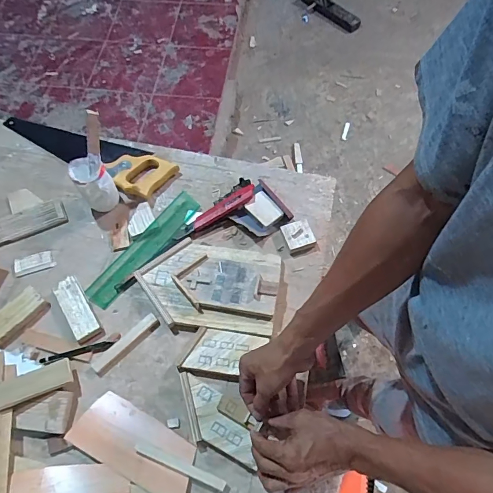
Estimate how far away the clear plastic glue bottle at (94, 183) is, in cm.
70.7
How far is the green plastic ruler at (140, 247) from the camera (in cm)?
70.1
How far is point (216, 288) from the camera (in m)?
0.632
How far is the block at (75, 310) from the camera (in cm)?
64.8
